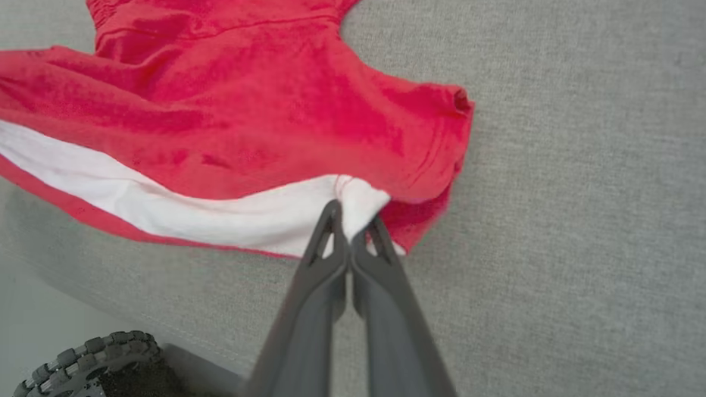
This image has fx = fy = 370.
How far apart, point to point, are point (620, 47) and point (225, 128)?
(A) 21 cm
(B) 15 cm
A
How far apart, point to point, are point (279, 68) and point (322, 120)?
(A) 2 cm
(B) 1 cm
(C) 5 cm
C
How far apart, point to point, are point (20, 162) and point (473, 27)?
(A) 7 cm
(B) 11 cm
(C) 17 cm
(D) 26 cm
D
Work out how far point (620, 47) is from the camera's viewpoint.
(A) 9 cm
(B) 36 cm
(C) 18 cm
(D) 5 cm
C
